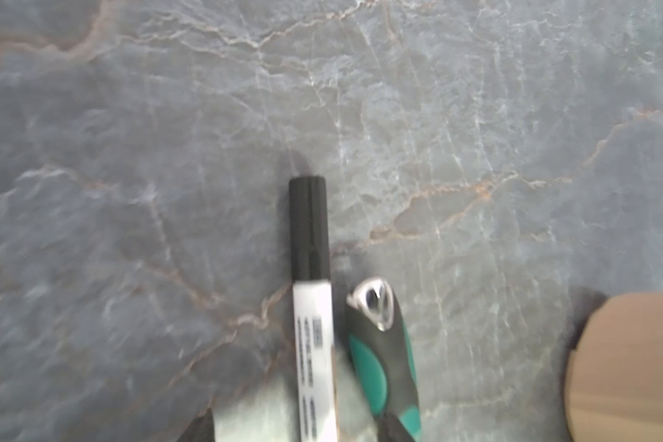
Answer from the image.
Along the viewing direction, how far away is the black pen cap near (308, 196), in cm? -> Looks like 11 cm.
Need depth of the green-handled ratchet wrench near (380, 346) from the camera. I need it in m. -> That's 0.11 m.
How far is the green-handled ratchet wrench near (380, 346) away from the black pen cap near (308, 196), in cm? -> Best guess: 6 cm.
